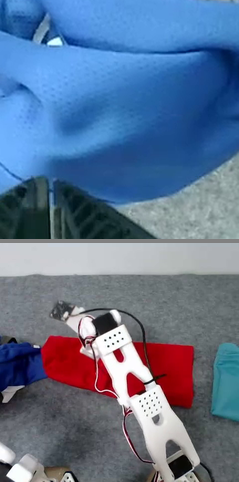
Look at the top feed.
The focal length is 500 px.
What is the depth value of pixel [127, 112]? Measure in centimeters.
Approx. 11.9cm.
Please report the distance between the lens and pixel [231, 51]. Measure in centimeters.
Approx. 12.3cm.
What is the distance between the camera and pixel [4, 143]? Measure in centimeters.
Approx. 12.9cm.
Could you check if pixel [135, 88] is closer to the camera than 4.9cm? Return a boolean.
False
Which is nearer to us in this shot, pixel [37, 17] or pixel [50, 166]?
Pixel [50, 166].
Could you check if pixel [120, 7] is closer to the camera than 20cm? Return a boolean.
True
Based on this photo, what's the distance between pixel [4, 143] and pixel [50, 166]? Measure in centimeters.
Approx. 1.4cm.
What's the straight distance from pixel [135, 88] over to pixel [37, 17]? Measure in centimeters.
Approx. 5.0cm.
